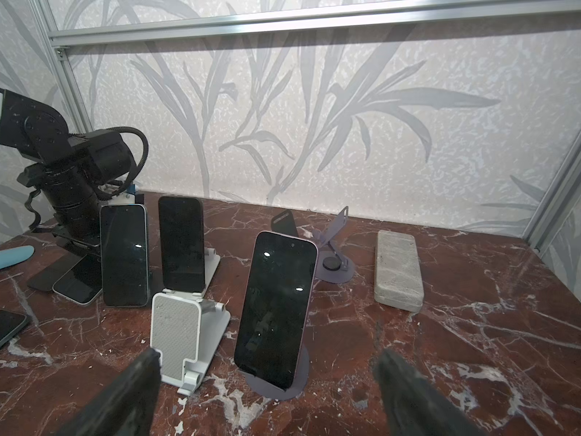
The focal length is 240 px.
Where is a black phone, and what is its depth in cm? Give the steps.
Location: (285, 256)
Opposite edges: (243, 304), (306, 316)
Span in the image = sqrt((306 - 243)^2 + (316 - 304)^2) = 64 px
Physical span ≈ 6.9 cm
Distance = focal length * physical span / span in the image = 240 * 6.9 / 64 = 25.9 cm
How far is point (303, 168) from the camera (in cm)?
64.0
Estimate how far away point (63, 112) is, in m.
0.72
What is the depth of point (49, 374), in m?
0.31
